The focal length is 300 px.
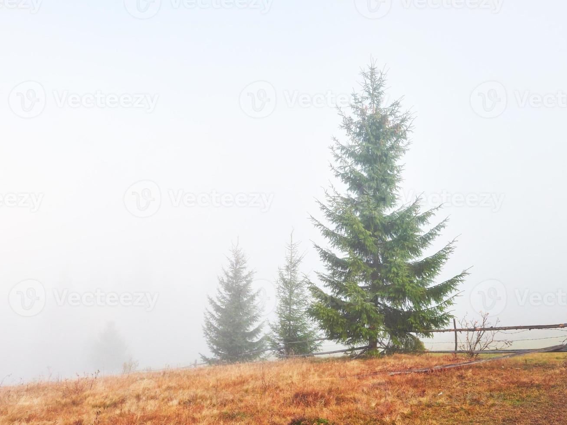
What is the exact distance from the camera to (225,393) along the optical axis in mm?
8110

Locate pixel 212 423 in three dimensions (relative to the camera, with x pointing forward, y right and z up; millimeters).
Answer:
(5850, -1370, -4097)

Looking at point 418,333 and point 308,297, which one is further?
point 308,297

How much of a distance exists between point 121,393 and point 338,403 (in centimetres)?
622

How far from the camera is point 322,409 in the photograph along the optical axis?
6216mm

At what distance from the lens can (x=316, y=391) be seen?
7.39 meters

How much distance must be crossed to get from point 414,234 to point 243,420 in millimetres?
10039

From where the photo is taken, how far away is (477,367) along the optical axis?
920cm

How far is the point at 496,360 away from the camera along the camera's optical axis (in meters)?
9.74

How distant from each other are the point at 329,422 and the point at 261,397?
8.28ft

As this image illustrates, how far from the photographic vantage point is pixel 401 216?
13129 mm

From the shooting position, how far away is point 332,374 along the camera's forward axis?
9.59 metres

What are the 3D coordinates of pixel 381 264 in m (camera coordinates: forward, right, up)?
(13.36, 4.40, -2.31)

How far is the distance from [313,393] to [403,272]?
252 inches

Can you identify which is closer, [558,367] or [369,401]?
[369,401]

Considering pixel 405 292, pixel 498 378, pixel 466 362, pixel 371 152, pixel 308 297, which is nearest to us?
pixel 498 378

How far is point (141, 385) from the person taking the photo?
31.7ft

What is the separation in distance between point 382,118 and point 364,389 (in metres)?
11.7

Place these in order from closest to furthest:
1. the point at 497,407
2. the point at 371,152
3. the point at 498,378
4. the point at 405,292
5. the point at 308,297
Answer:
the point at 497,407
the point at 498,378
the point at 405,292
the point at 371,152
the point at 308,297

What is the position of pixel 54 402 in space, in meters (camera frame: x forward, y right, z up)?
(8.03, -6.02, -5.02)

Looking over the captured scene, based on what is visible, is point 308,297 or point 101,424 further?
point 308,297

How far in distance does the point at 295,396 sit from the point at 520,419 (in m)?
4.44

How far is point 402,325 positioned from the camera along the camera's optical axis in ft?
41.1
